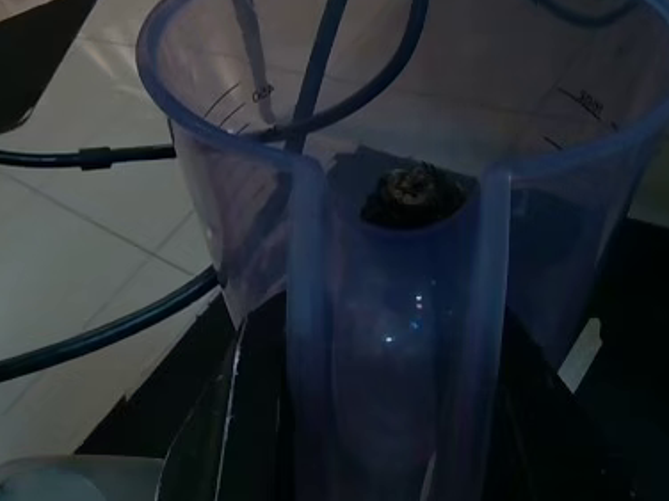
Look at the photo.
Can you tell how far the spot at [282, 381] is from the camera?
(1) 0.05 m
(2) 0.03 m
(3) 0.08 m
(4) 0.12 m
3
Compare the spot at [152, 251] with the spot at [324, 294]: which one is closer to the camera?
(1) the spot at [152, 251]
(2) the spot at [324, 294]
2
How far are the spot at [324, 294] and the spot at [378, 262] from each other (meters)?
0.01 m
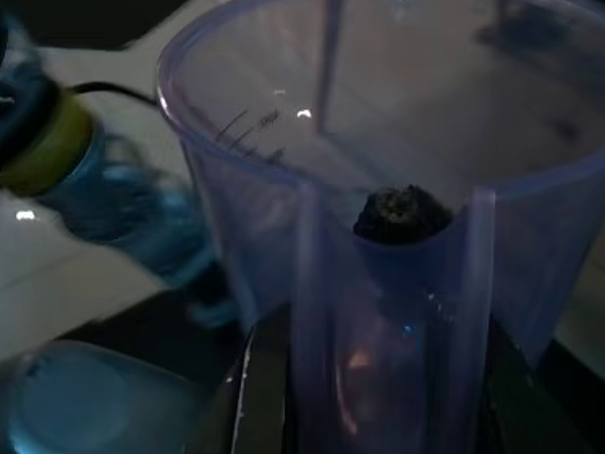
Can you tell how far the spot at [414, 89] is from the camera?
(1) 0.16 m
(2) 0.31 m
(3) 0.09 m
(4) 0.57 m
1
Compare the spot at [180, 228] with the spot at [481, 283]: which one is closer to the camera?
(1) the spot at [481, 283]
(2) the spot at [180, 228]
1
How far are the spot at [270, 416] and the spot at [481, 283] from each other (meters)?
0.03 m
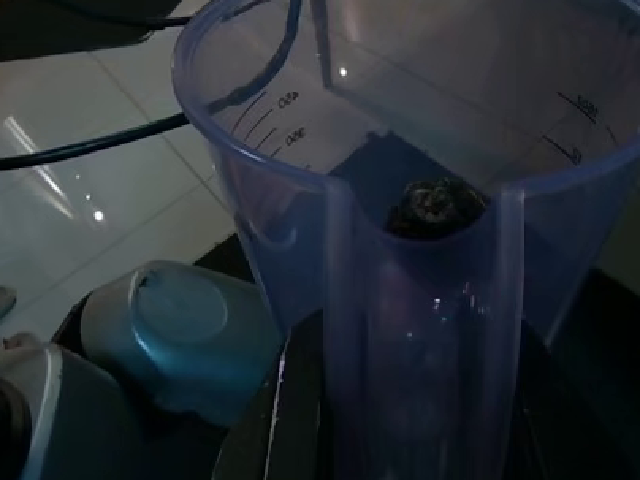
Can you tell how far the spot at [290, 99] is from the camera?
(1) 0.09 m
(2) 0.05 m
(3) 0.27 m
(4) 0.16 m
4
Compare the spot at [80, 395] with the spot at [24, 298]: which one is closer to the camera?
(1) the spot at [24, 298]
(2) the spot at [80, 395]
2
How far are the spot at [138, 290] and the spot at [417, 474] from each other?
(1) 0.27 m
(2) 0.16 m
1
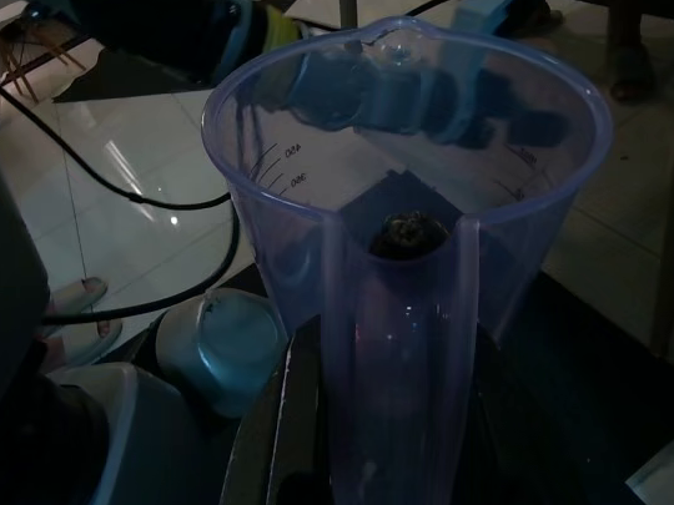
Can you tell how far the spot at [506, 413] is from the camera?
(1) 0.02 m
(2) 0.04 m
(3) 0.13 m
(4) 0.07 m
4
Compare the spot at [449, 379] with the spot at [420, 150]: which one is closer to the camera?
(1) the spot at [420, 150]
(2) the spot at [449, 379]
2
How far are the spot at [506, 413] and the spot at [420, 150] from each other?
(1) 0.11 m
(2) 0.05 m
1
